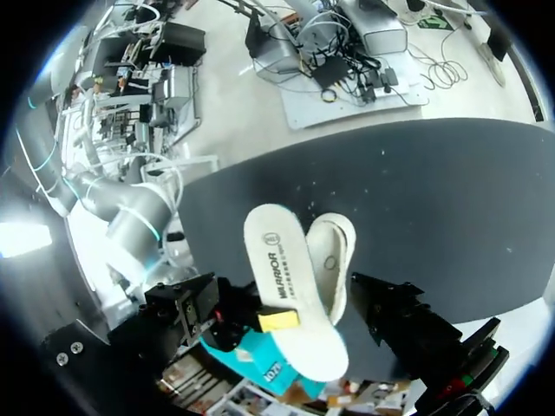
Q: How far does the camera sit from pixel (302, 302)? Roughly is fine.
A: 16 centimetres
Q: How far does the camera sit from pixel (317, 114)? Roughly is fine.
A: 87 centimetres
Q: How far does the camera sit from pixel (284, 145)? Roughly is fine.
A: 112 centimetres
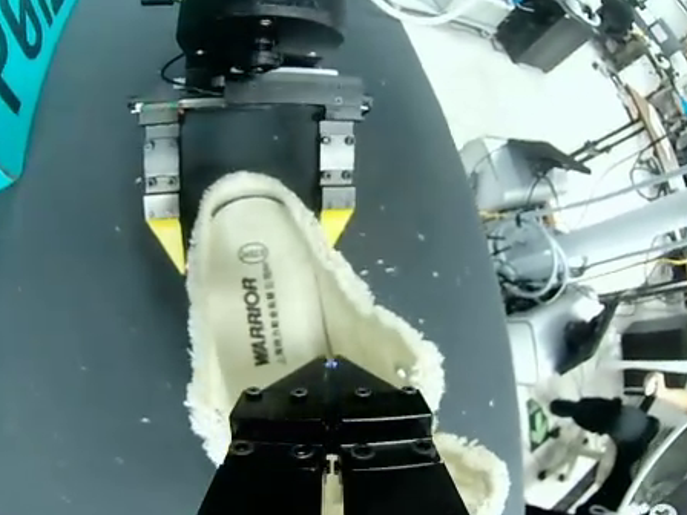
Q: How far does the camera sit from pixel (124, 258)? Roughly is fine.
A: 18 centimetres
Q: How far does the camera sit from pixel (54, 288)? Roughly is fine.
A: 16 centimetres
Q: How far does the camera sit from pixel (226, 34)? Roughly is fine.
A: 9 centimetres
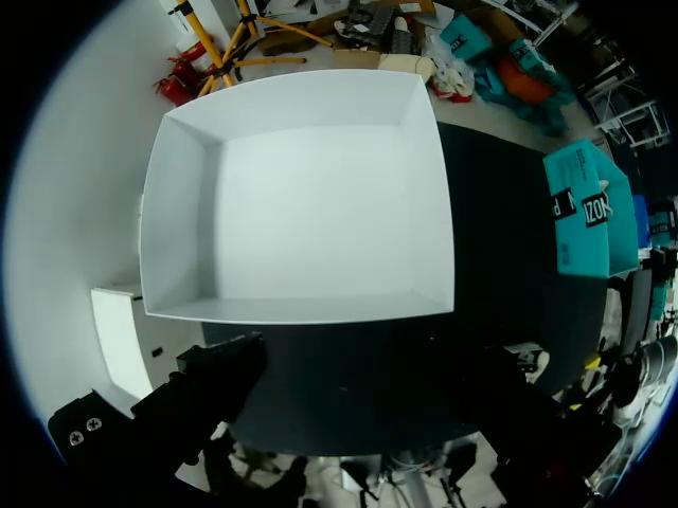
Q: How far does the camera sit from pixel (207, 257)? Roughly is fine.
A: 34 centimetres
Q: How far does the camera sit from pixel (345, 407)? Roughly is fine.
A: 35 centimetres
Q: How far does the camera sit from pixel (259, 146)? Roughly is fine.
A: 34 centimetres
